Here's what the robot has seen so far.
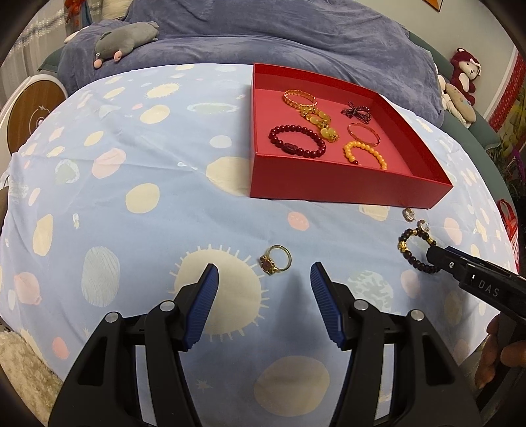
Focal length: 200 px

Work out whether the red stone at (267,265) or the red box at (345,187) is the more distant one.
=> the red box
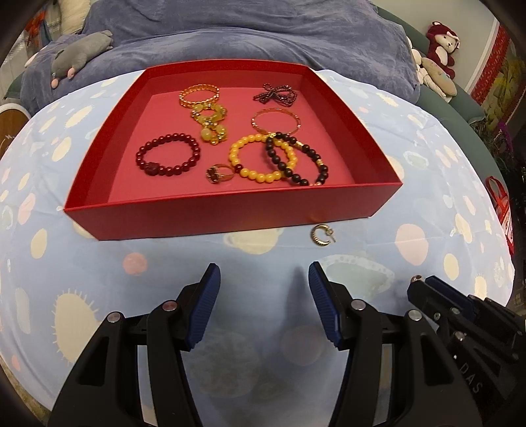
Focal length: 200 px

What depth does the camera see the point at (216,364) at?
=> 0.098 m
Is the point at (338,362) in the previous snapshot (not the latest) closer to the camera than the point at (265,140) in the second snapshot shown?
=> yes
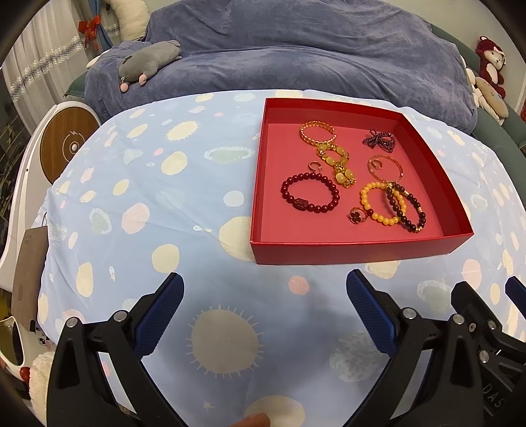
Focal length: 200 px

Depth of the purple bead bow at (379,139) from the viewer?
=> 0.273 m
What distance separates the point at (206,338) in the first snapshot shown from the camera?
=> 0.108 m
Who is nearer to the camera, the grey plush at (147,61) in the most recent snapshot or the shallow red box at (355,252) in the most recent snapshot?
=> the shallow red box
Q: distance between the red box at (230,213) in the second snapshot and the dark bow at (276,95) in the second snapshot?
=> 0.207 m
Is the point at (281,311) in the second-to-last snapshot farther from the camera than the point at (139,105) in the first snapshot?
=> no
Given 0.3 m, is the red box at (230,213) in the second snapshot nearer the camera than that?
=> yes
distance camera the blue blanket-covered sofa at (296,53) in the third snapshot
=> 0.733 m
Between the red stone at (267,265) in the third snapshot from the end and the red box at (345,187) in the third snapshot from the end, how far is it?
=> 0.093 m
